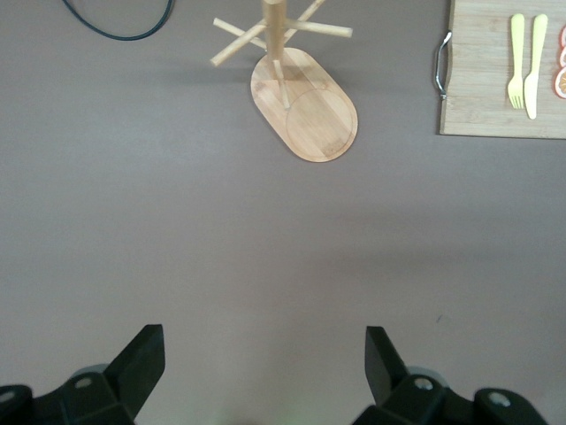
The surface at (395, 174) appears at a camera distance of 63.8 centimetres.
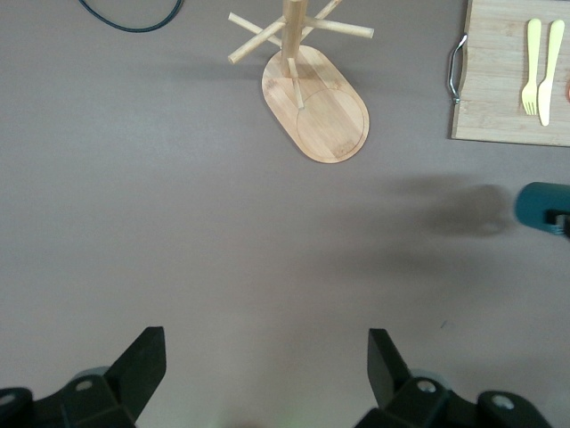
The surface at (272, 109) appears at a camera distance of 59.8 centimetres.
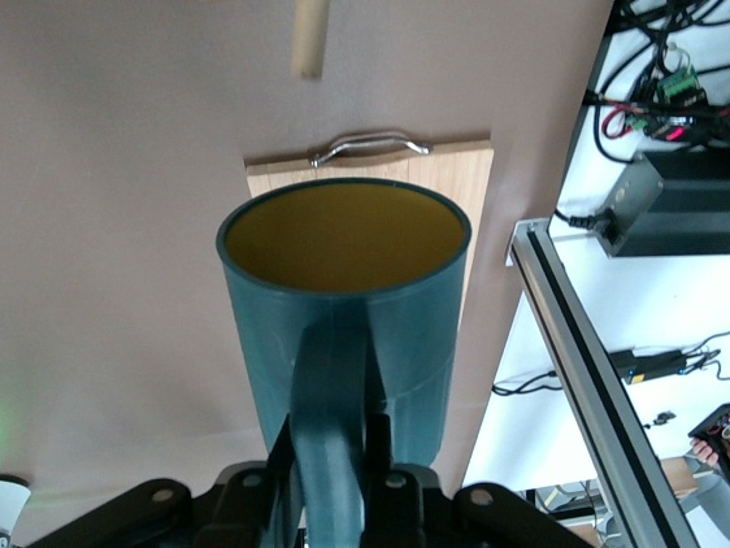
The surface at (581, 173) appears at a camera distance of 55.6 centimetres.
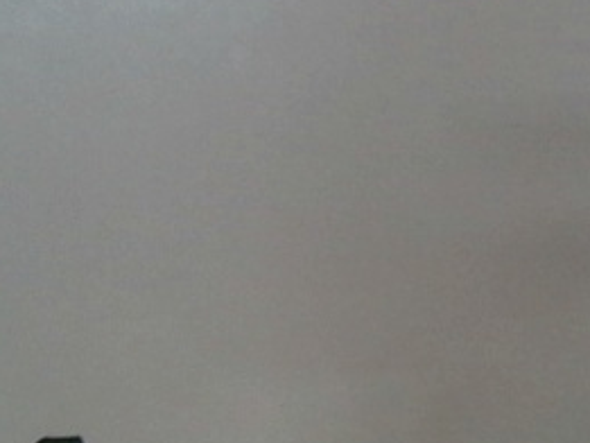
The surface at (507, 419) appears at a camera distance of 66.0 centimetres.
